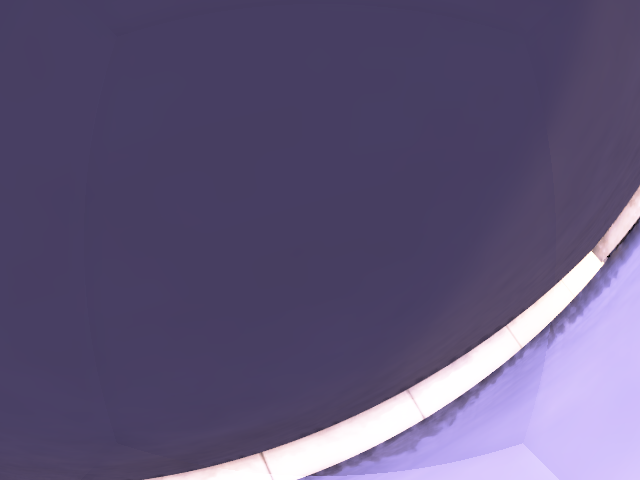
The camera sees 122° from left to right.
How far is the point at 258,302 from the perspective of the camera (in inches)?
5.72

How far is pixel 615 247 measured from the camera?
142.1 centimetres

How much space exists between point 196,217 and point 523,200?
0.770 feet

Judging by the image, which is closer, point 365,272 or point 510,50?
point 510,50

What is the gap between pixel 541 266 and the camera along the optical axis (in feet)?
1.648

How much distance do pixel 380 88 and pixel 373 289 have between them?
13.2cm

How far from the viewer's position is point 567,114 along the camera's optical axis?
0.472ft

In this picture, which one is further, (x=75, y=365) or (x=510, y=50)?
(x=75, y=365)

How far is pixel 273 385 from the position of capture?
0.262 m

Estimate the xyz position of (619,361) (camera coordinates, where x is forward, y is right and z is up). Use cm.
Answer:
(10.9, 18.6, -7.6)

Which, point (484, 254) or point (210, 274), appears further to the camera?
point (484, 254)

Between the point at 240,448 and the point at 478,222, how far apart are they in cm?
71.9

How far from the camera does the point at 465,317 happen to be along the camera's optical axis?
43.1cm

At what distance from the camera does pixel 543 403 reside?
169mm

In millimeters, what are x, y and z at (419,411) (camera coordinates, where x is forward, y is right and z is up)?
(976, 380, -655)

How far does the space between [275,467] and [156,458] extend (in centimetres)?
59.5

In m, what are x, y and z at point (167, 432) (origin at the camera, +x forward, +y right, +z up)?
(0.274, -0.182, -0.229)

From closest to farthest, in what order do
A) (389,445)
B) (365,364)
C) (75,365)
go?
1. (75,365)
2. (365,364)
3. (389,445)

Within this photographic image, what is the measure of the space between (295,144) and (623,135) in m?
0.470

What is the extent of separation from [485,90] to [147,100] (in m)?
0.124

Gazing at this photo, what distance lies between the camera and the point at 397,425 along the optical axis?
3.095 ft

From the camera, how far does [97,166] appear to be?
65 mm

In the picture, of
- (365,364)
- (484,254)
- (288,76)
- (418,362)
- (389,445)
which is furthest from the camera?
(389,445)
